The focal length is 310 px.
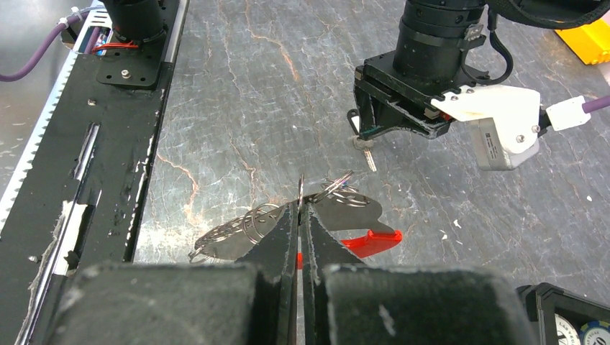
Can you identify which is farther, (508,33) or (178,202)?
(508,33)

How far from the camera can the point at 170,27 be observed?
439 mm

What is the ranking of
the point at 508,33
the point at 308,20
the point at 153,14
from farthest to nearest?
1. the point at 508,33
2. the point at 308,20
3. the point at 153,14

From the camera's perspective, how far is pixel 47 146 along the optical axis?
0.335 metres

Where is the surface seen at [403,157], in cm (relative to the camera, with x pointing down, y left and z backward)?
(-2.0, -12.8, -39.7)

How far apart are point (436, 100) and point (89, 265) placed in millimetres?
342

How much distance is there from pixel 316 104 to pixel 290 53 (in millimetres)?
100

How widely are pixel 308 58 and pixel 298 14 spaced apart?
0.326ft

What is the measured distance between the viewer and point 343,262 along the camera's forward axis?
81 mm

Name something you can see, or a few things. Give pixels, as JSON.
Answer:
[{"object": "thin ring wire", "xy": [301, 188]}, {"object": "red fob", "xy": [372, 242]}]

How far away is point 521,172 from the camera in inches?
16.18

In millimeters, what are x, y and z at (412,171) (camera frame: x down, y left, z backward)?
(-3, -136, -388)

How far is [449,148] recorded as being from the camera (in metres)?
0.413

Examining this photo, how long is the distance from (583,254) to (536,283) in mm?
81

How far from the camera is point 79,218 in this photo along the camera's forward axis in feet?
1.010

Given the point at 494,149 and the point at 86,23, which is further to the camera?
the point at 86,23

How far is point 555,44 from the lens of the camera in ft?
1.832

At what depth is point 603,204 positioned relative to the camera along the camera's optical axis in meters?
0.405
